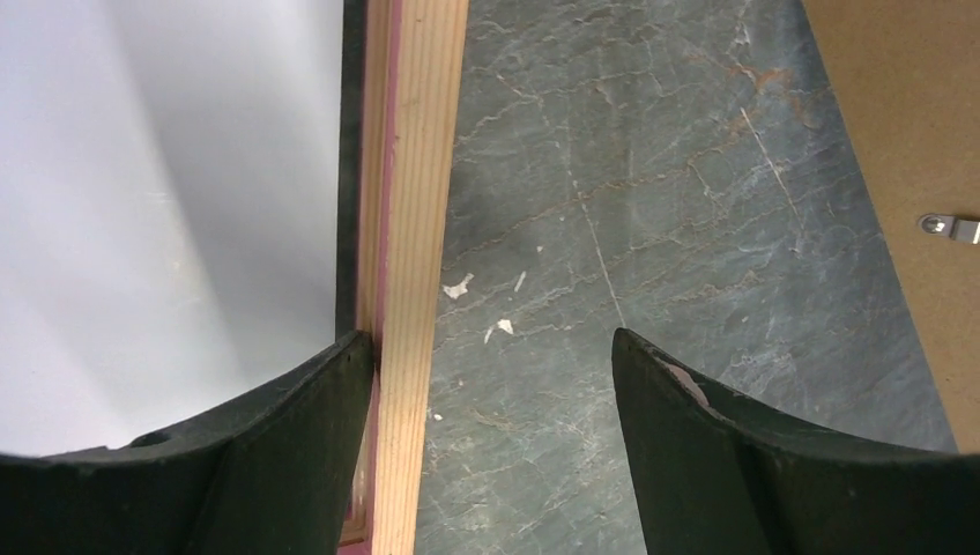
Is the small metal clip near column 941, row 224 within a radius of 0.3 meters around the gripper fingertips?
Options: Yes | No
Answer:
Yes
